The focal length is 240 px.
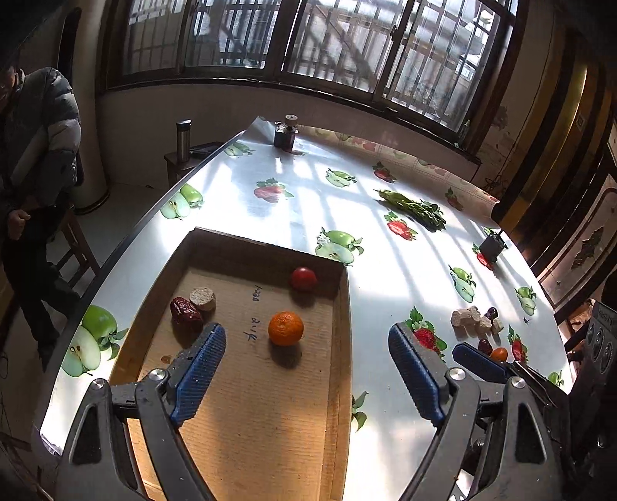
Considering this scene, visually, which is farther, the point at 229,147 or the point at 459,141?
the point at 459,141

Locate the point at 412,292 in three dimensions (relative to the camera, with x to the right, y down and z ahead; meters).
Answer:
(0.161, 0.050, 0.339)

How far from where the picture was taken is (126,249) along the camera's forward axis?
236 mm

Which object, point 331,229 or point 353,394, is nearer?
point 353,394

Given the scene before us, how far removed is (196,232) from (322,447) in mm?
282

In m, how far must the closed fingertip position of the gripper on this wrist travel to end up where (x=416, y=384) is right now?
0.070

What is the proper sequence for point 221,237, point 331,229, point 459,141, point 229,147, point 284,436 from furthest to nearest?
point 459,141 > point 229,147 > point 331,229 > point 221,237 > point 284,436

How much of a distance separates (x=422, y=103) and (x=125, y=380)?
1.629 meters

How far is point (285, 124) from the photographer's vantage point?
1.828ft

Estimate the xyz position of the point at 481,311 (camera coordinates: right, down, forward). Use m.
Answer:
(0.323, 0.097, 0.347)

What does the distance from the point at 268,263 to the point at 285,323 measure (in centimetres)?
9.9

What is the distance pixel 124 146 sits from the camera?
3.908 feet

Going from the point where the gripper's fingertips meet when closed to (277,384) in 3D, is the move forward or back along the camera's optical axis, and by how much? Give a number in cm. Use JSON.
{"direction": "forward", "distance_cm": 7.6}

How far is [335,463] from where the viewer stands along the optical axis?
142 millimetres

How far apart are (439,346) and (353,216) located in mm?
275

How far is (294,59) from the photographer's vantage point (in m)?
0.998

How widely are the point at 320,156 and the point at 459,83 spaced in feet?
3.950

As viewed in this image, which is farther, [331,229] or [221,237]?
[331,229]

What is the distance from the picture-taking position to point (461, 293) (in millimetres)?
367

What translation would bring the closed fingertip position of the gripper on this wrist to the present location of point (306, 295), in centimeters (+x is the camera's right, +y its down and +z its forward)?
(-0.1, 0.9, 16.0)

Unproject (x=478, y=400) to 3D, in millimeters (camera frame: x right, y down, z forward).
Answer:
(57, 47, 53)

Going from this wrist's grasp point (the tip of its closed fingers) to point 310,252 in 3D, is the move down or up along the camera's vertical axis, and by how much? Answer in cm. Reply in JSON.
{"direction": "up", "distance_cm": 4.5}

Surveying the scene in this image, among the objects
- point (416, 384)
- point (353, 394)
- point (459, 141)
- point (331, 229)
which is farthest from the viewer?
point (459, 141)

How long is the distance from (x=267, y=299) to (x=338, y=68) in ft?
4.522

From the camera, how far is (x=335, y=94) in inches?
42.95

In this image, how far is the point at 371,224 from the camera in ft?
1.433

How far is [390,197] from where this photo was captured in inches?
19.80
